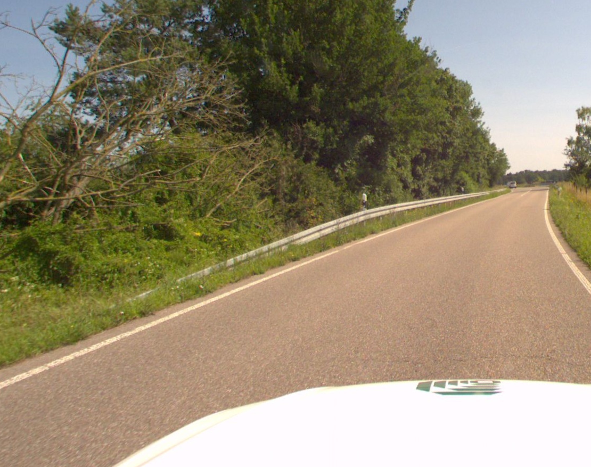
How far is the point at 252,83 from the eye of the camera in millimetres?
21778

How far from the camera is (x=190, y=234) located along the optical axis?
12.5 meters

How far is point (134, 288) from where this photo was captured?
8.68 metres

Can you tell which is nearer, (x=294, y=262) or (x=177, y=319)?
(x=177, y=319)

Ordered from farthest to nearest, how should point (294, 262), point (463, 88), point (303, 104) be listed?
point (463, 88), point (303, 104), point (294, 262)

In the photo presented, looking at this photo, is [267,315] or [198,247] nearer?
[267,315]

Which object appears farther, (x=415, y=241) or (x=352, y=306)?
(x=415, y=241)

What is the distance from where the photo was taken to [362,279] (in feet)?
27.9

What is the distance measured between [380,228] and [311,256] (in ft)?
20.2

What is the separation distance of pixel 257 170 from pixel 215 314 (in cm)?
1059

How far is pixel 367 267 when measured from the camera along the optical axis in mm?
9726

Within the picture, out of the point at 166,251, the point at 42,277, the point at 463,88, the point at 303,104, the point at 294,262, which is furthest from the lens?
the point at 463,88

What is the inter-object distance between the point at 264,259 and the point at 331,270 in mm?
1573

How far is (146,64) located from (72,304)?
5.58 m

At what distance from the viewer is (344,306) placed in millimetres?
6740

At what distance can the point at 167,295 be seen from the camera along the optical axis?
7.69m

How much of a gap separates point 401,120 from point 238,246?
1416 cm

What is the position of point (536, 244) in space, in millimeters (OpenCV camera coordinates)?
(5849, 335, 11798)

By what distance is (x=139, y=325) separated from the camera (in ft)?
21.8

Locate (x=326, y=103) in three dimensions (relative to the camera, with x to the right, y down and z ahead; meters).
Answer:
(1.25, -5.17, 21.11)

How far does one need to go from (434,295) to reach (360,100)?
19579mm

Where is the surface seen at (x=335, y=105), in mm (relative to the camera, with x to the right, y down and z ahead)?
(1797, -5753, 23737)

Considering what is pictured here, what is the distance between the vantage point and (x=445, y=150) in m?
35.4
